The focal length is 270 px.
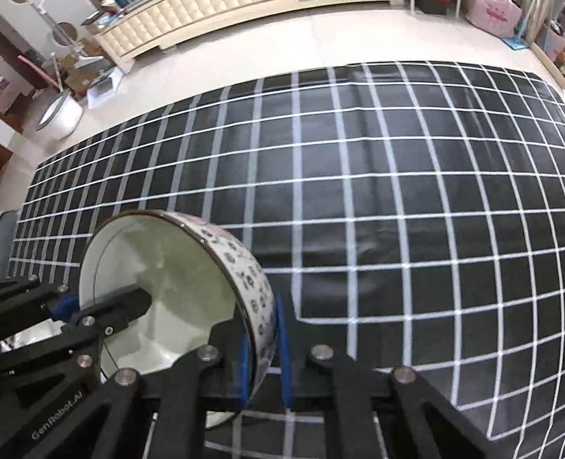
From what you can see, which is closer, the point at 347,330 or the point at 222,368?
the point at 222,368

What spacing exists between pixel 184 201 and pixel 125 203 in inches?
4.11

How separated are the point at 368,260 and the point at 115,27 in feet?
5.558

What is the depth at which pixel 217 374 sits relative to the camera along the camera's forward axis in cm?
7.2

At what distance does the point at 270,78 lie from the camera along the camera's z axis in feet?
1.127

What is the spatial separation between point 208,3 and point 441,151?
55.39 inches

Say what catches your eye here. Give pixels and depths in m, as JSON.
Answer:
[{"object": "white grid", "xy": [416, 212], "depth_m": 0.240}]

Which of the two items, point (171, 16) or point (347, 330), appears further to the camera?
point (171, 16)

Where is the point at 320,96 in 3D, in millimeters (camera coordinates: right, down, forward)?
(51, -168, 312)

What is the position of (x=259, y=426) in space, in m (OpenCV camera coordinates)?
(-0.018, 0.184, 0.204)

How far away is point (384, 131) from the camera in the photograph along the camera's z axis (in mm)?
276

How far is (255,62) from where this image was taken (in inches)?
39.80

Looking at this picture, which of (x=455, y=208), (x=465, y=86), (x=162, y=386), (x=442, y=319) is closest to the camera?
(x=162, y=386)

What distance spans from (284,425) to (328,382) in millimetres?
187

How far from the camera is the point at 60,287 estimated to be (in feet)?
0.386

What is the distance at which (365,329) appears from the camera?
217 mm

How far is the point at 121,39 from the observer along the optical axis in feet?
3.509

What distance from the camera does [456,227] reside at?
0.739 feet
